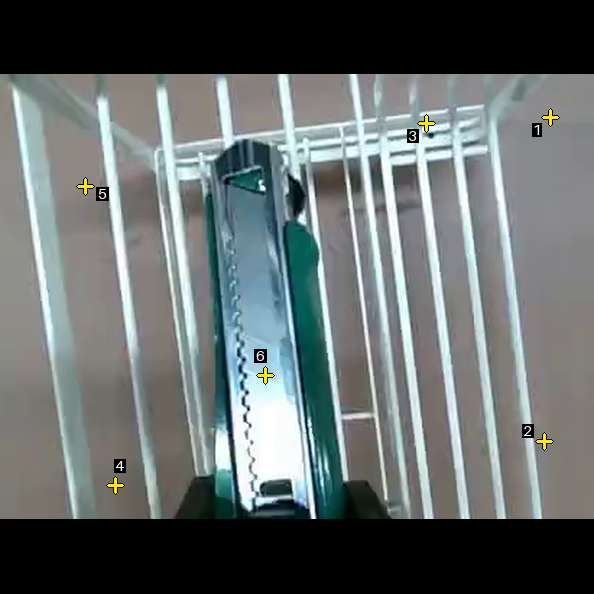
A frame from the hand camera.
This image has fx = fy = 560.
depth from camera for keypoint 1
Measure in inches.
12.1 in

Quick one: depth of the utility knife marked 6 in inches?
5.6 in

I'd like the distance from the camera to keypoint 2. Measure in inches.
12.2 in

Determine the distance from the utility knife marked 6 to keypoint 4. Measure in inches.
9.0 in

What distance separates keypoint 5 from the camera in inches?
12.9 in

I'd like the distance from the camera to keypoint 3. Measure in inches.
12.2 in

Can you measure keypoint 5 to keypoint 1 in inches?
10.5 in

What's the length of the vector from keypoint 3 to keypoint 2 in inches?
7.5 in

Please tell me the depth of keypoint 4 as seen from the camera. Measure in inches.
12.9 in

